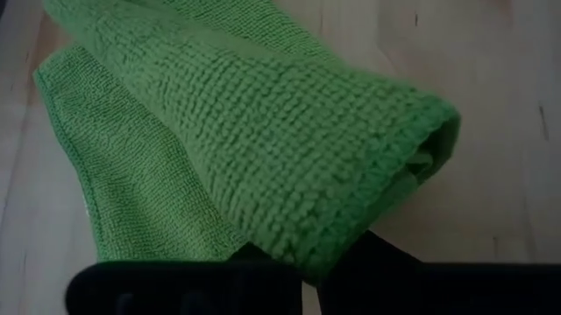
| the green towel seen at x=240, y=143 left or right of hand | Left |
